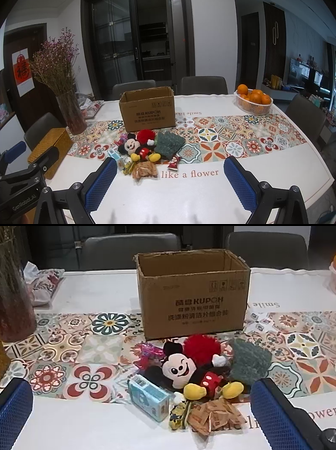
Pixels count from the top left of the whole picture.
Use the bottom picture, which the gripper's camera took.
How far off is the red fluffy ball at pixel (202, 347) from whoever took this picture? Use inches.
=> 18.8 inches.
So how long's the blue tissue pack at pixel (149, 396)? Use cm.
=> Looks like 7.9 centimetres.
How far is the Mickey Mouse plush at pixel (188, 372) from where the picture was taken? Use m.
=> Around 0.436 metres.
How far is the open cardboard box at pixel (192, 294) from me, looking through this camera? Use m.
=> About 0.535 metres from the camera.
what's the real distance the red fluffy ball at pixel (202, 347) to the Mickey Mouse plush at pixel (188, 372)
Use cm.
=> It comes to 6.4 centimetres.
